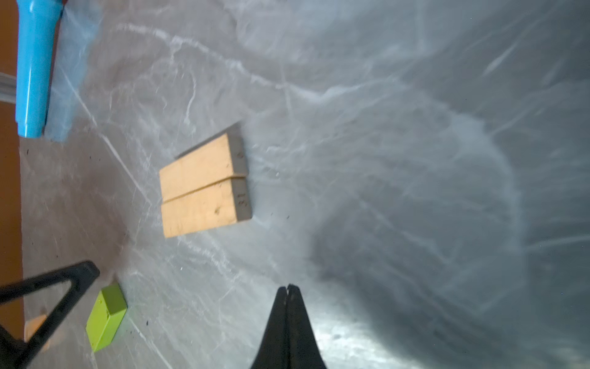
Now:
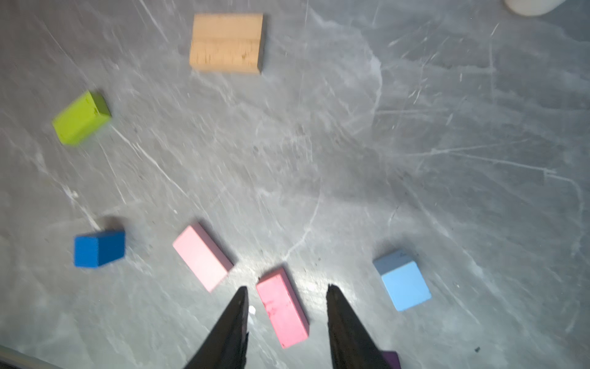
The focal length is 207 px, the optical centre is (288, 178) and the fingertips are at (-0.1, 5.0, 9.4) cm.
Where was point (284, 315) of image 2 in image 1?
out of view
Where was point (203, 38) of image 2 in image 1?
[171, 199]
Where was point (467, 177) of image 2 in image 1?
out of view
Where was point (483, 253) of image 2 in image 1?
out of view
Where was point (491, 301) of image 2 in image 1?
out of view
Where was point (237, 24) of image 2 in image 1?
[201, 163]
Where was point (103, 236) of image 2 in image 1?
out of view
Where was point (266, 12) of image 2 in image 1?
[236, 121]
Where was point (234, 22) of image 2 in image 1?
[198, 163]
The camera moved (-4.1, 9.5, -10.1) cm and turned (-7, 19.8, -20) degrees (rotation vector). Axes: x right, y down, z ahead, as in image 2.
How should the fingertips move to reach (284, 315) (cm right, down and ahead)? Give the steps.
In image 1: out of view, so can't triangulate
Depth by eye ≈ 19.8 cm
Right of the camera ≈ -0.3 cm
Down from the camera ≈ 12.3 cm
Offset = (right, down, depth) − fingertips = (-0.3, 12.3, 19.8) − (-0.1, 5.0, 9.4) = (-0.2, 7.3, 10.4) cm
Between the fingers? no
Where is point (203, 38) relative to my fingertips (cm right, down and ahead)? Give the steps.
In image 1: (171, 199)
Lens distortion: small
With the camera's turn undone = (171, 199) rotated by (7, -19.8, 20) degrees = (52, 106)
Disparity in x = 52 − 203 = -151 px
Pixels from centre = 52 − 288 = -236 px
Depth = (focal length × move right − pixels from centre × move ahead) / disparity = (207 × (-4.1) − (-236) × (-10.1)) / (-151) = (-848.7 − 2383.6) / (-151) = -3232.3 / (-151) = 21.4 cm
Right of the camera ≈ -8.8 cm
Down from the camera ≈ -13.6 cm
Offset = (right, down, depth) − fingertips = (-8.8, -13.6, 21.4) − (-0.1, 5.0, 9.4) = (-8.7, -18.6, 12.0) cm
Between the fingers? no
